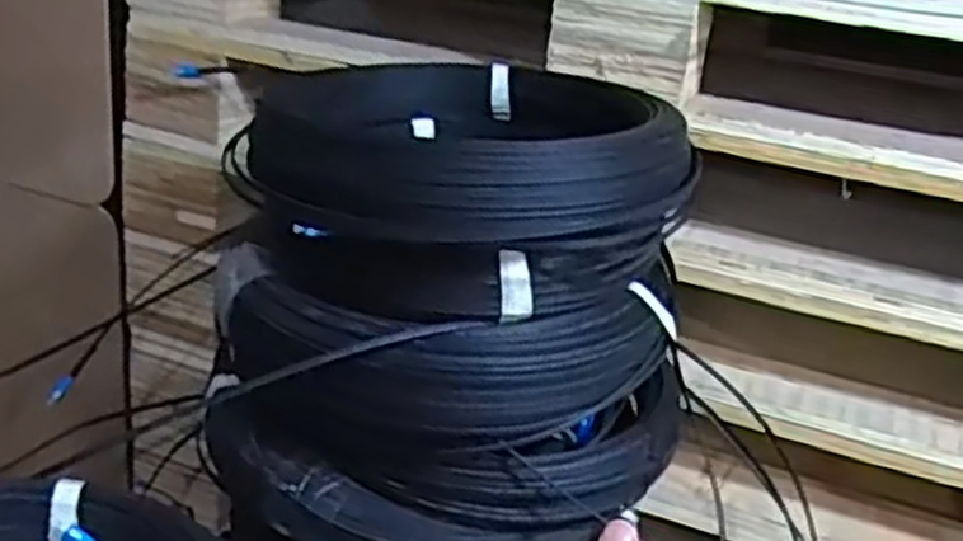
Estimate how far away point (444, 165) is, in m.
0.71
